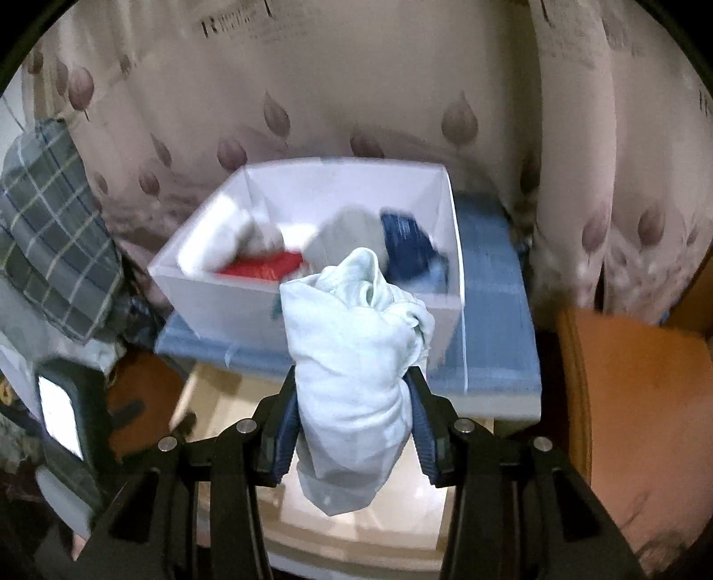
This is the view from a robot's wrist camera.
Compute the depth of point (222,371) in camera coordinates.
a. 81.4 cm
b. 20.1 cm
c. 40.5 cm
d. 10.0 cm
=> c.
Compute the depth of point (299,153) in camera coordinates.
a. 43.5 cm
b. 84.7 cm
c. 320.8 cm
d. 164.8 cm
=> a.
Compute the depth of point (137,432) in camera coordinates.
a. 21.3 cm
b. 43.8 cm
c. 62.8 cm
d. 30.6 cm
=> c.
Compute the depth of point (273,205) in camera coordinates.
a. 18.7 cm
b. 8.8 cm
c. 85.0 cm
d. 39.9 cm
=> d.
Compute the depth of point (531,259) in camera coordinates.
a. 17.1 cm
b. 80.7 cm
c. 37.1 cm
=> c.
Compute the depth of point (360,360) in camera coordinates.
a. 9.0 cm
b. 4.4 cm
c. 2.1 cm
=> a.
